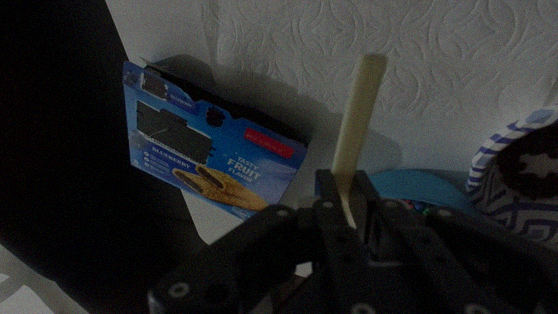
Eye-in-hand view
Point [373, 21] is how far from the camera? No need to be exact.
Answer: 24 centimetres
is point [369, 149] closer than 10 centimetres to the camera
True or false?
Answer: false
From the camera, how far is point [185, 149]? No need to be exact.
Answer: 35 centimetres
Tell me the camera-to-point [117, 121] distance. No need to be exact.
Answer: 94 centimetres
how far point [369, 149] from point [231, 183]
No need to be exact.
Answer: 16 centimetres
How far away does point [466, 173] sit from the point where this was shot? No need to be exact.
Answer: 31 centimetres
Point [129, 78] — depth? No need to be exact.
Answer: 31 centimetres
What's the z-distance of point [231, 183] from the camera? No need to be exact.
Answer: 37 centimetres
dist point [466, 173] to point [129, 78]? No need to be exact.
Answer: 34 centimetres
